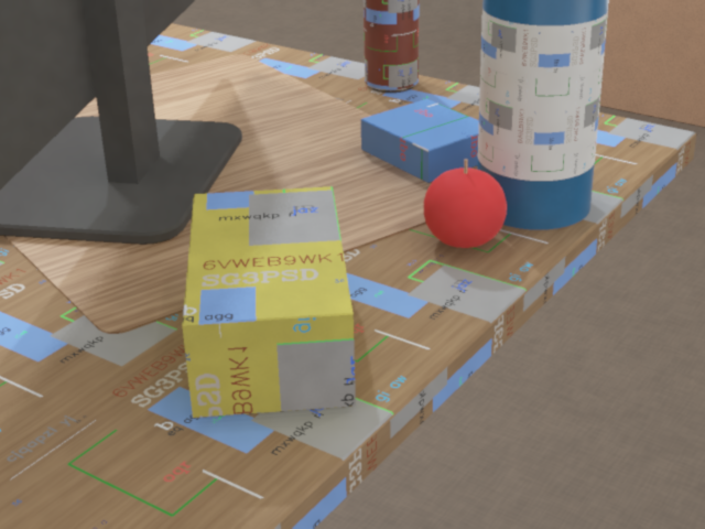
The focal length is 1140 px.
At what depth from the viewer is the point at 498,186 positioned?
31.74 inches

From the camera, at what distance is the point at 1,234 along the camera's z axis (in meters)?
0.85

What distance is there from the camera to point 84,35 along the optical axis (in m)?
0.85

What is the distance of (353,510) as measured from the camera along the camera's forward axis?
174.4cm

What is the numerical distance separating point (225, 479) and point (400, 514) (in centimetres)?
117.0

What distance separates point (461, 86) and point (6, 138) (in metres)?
0.51

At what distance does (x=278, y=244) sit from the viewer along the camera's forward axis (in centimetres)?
69.7

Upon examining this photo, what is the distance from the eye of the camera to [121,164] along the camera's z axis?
0.90m

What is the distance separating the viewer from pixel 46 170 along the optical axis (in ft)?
3.06

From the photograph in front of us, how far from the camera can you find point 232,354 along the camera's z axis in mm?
630

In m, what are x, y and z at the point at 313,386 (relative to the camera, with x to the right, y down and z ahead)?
(-0.022, 0.069, 0.645)

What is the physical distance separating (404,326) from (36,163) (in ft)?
1.26

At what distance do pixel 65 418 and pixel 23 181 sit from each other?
31.8 centimetres

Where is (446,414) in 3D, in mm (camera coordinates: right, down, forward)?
(162, 258, 1951)

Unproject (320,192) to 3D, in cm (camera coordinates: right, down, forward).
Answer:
(-2.2, -4.8, 76.0)

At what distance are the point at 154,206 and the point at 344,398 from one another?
28.9cm

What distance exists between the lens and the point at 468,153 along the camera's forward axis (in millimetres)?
933

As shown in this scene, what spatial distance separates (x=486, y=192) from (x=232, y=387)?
0.25 meters
